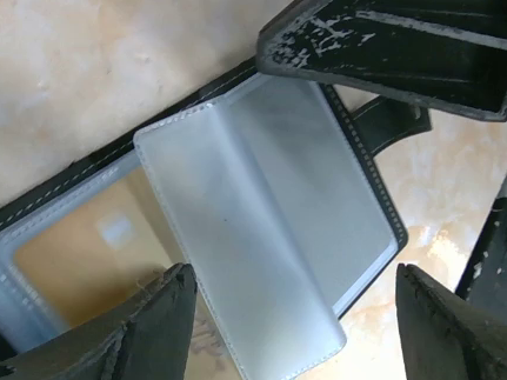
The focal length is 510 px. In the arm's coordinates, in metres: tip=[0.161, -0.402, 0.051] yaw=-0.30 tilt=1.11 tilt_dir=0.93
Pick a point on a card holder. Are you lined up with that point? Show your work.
Card holder: pixel (258, 194)
Going straight down, the gripper lands at: (269, 277)
Offset right in the picture ≈ -0.005 m
Offset up in the picture ≈ 0.027 m
Picture right, in the arm's axes = (cos(yaw), sin(yaw)) = (cos(-0.30), sin(-0.30)) = (0.955, -0.296)
Picture up, in the arm's axes = (-sin(yaw), cos(yaw)) = (0.296, 0.955)
Move = offset right × picture right + offset up × picture up = -0.005 × (0.955, -0.296) + 0.027 × (0.296, 0.955) = (0.003, 0.027) m
Target = tip + move = (0.161, -0.402) + (0.003, 0.027) = (0.164, -0.375) m
Distance to move = √(0.003² + 0.027²) = 0.027 m
Lined up (within 0.02 m)? 0.027 ≥ 0.02, so no
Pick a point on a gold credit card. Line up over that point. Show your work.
Gold credit card: pixel (81, 265)
Going straight down, the gripper lands at: (269, 277)
Offset right in the picture ≈ -0.054 m
Offset up in the picture ≈ 0.003 m
Picture right, in the arm's axes = (cos(yaw), sin(yaw)) = (cos(-0.30), sin(-0.30)) = (0.955, -0.296)
Picture up, in the arm's axes = (-sin(yaw), cos(yaw)) = (0.296, 0.955)
Move = offset right × picture right + offset up × picture up = -0.054 × (0.955, -0.296) + 0.003 × (0.296, 0.955) = (-0.051, 0.019) m
Target = tip + move = (0.161, -0.402) + (-0.051, 0.019) = (0.110, -0.383) m
Distance to move = √((-0.051)² + 0.019²) = 0.054 m
Lined up already (within 0.02 m)? 0.054 ≥ 0.02, so no
